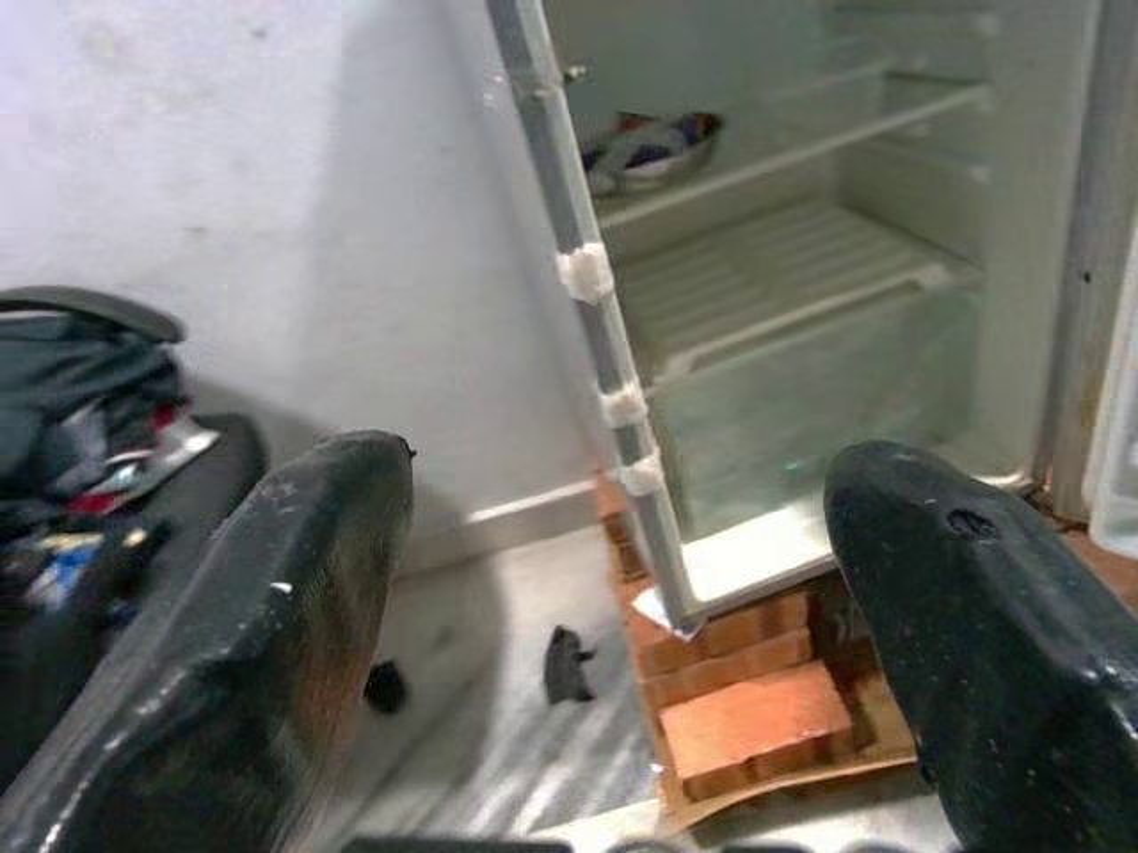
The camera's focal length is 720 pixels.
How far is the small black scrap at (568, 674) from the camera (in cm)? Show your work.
Physical span ≈ 10.6 cm
Opposite edges: (568, 701), (570, 630)
Apparent span = √((570 − 568)² + (701 − 630)²) = 71 px
Depth = focal length × physical span ÷ apparent span = 720 × 10.6 ÷ 71 = 107.5 cm
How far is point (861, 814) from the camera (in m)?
0.78
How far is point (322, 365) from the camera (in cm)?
103.5
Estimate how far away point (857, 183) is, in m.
0.87
